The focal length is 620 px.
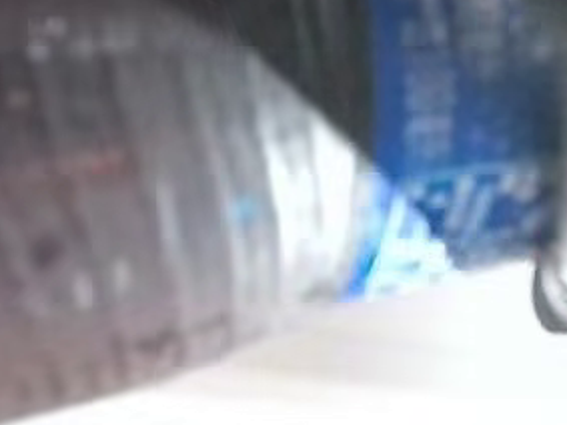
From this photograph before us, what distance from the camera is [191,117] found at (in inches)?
2.42

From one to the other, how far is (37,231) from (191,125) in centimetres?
1.7

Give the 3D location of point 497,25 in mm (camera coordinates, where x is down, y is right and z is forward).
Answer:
(-22, 25, 69)

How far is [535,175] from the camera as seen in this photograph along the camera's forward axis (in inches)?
2.95

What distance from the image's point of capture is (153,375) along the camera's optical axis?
73 millimetres

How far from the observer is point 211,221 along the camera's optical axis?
64mm

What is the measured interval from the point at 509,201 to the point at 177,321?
0.138 ft

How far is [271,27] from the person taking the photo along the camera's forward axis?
6.4 centimetres

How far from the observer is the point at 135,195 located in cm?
6.1

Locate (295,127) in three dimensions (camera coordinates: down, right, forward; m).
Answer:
(-0.009, 0.001, 0.066)

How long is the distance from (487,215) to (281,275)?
2.7 cm

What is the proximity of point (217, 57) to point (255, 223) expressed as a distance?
1.7 cm

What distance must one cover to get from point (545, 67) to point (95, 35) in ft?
0.164

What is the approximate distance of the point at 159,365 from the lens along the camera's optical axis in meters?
0.072

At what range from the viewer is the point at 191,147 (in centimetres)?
6.2

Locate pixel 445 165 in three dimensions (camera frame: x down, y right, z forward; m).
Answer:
(-0.006, 0.019, 0.071)

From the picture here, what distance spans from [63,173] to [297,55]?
0.025 metres

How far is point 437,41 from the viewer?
68 mm
